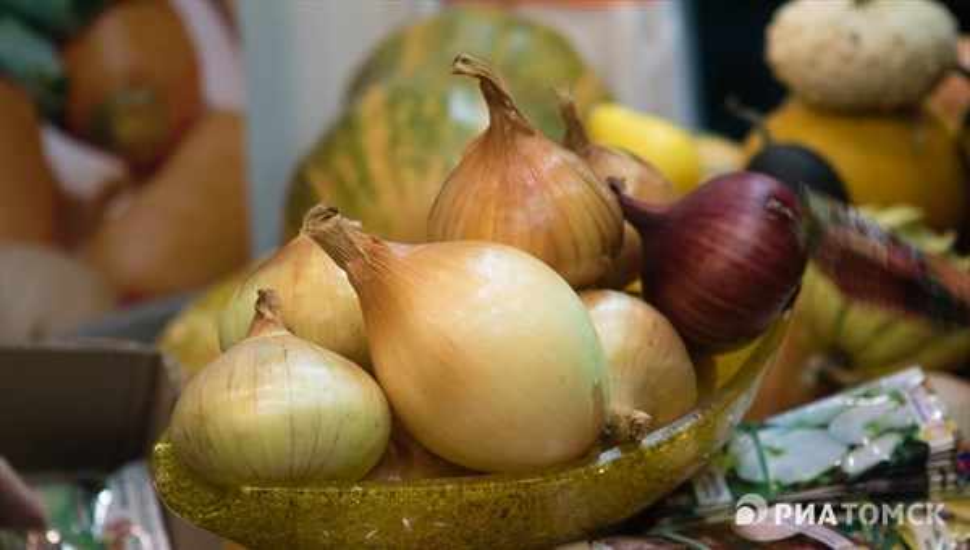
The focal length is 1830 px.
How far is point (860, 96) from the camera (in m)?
1.233
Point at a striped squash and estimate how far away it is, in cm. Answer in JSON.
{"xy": [398, 152], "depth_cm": 130.2}
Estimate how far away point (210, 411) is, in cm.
71.7
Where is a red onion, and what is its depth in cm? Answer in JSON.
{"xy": [721, 256], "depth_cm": 81.7}
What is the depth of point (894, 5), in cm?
121.6
